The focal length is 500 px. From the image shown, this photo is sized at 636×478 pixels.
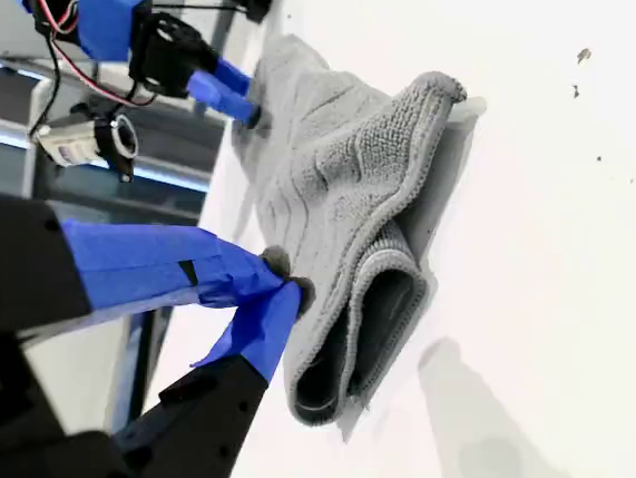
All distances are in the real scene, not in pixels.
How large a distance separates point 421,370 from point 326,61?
0.222 metres

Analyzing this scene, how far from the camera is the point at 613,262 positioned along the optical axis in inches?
4.15

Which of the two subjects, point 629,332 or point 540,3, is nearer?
point 629,332

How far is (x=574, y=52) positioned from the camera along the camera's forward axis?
0.125 m

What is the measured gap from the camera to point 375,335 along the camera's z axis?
17.7cm

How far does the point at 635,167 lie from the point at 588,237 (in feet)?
0.058

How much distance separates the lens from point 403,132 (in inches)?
6.52

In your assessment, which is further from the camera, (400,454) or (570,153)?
(400,454)

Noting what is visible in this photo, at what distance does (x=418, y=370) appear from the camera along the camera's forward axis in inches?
6.37

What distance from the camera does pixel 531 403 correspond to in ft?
0.390

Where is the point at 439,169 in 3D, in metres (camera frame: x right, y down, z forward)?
(0.042, -0.024, 0.172)

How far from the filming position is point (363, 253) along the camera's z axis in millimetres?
168

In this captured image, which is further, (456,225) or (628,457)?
(456,225)

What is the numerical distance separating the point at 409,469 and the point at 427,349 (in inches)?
1.47

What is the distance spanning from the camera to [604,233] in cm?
10.9

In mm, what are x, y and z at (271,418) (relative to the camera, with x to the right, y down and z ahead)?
(-25, 97, 275)

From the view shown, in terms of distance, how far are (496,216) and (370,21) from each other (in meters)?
0.163

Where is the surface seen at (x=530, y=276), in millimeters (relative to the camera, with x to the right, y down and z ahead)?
(54, 10, 125)

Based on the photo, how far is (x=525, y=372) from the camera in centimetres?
12.2

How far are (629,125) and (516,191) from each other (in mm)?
34

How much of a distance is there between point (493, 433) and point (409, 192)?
75 millimetres
